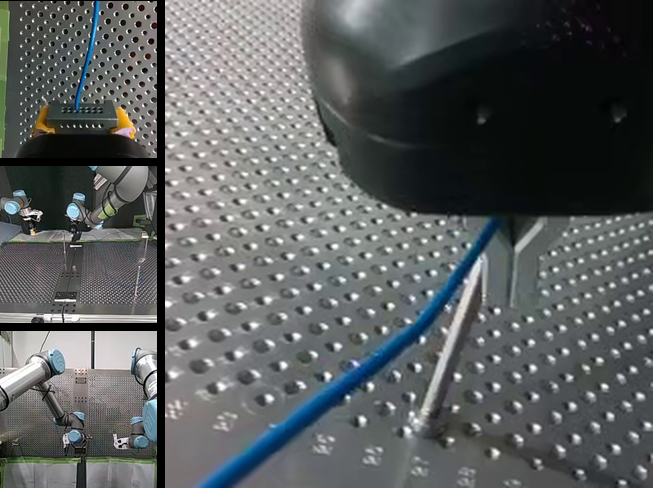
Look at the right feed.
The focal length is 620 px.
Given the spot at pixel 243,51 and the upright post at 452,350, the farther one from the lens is the spot at pixel 243,51.
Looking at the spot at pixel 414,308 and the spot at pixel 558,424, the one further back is the spot at pixel 414,308.
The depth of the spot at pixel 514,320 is 347mm.
